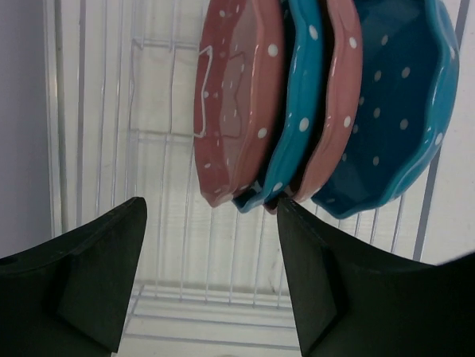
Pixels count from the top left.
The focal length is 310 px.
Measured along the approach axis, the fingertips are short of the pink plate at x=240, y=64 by 0.083 m.
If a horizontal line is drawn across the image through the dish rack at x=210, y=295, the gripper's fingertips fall above it.
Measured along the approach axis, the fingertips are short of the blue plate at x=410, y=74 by 0.094 m.
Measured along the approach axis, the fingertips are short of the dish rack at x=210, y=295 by 0.044 m.
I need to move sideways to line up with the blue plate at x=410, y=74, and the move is 0.129 m right.
